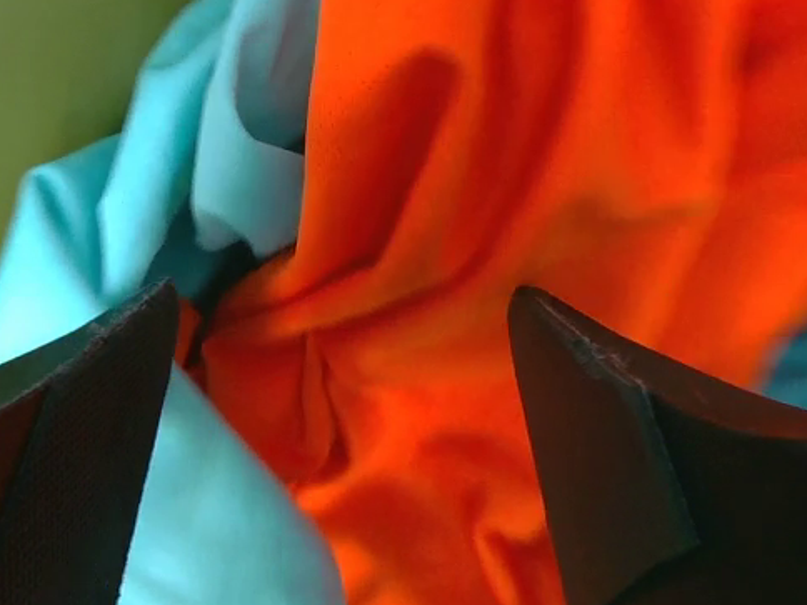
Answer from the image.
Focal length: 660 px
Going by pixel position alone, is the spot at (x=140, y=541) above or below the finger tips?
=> In the photo, the spot at (x=140, y=541) is below the finger tips.
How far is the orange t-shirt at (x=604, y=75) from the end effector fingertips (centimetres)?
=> Something like 7.2 cm.
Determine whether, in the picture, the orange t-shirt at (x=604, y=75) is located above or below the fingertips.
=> In the picture, the orange t-shirt at (x=604, y=75) is above the fingertips.
